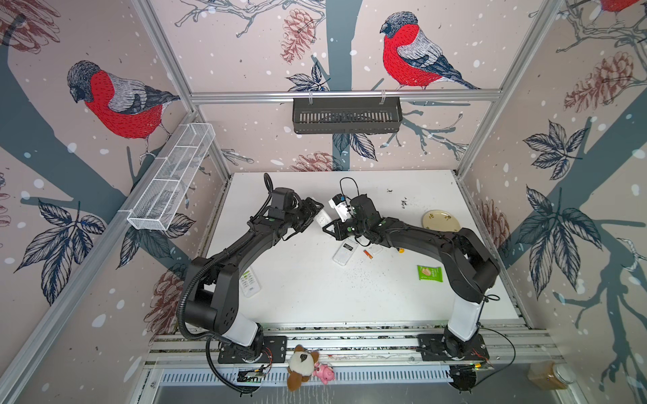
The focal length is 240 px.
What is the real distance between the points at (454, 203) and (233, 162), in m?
1.072
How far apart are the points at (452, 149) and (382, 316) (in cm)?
82.6
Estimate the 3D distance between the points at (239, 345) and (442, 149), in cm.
111.7
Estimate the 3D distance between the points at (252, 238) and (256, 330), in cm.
27.1
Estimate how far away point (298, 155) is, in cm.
119.2
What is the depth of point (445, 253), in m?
0.490
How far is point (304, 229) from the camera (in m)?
0.845
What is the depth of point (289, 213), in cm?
75.5
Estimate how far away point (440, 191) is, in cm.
115.7
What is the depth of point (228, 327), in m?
0.471
